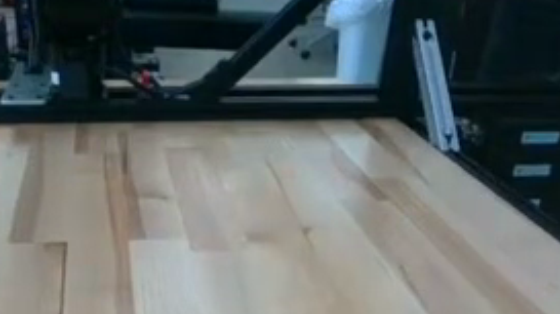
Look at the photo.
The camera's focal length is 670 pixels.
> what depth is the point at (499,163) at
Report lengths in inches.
Approximately 33.9 inches
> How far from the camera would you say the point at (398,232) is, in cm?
Approximately 52.7 centimetres
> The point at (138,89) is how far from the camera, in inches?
Approximately 30.2 inches
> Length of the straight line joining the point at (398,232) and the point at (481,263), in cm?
Approximately 6.2 centimetres
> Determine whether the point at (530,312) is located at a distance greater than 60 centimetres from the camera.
No
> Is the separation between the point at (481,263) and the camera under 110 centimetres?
Yes
